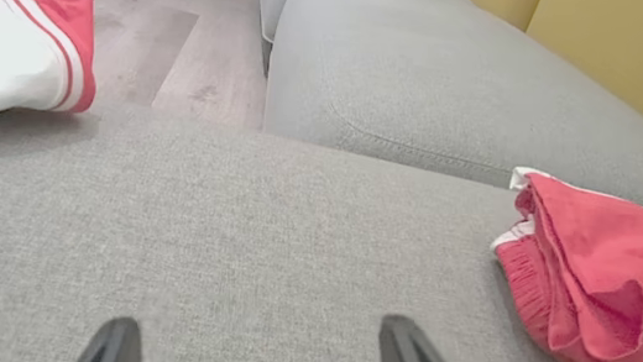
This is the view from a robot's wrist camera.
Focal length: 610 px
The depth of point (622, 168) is 712 mm.
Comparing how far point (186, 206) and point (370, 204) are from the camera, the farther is point (370, 204).
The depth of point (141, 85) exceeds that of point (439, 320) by 1270 mm.
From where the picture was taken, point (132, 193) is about 296 mm away.
